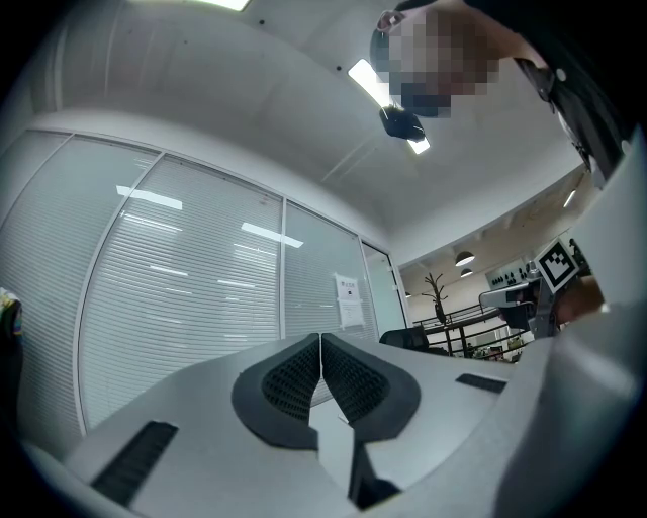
Which of the spot at [324, 282] or the spot at [384, 248] is the shorter distance from the camera? Return JSON.
=> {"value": "spot at [324, 282]"}
From this vantage point, how far off is the spot at [218, 312] (metres)? Return JSON.
=> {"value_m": 0.66}
does the spot at [393, 175] exceed 1 m in distance from the camera
Return JSON.
=> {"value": true}
Tell me if the spot at [398, 188] is beyond 1 m from the camera. Return JSON.
=> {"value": true}
Looking at this photo, would you say the spot at [282, 199] is nearer to the camera than the spot at [404, 304]? Return JSON.
=> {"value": true}
